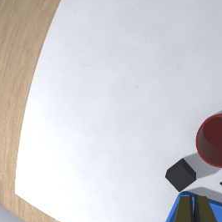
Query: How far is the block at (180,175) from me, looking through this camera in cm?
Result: Somewhere near 37.4 cm.
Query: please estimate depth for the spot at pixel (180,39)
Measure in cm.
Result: 39.1 cm, roughly.
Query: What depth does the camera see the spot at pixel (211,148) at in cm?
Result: Approximately 36.2 cm.
